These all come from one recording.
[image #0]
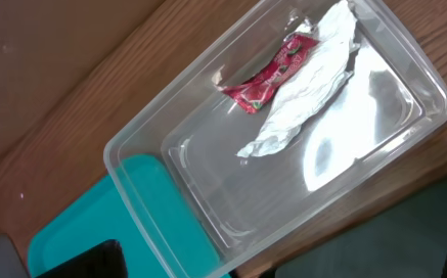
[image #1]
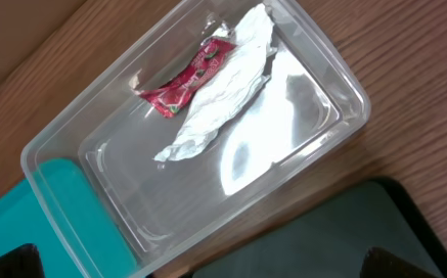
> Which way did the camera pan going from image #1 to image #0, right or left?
left
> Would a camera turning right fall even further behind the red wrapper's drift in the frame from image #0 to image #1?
yes
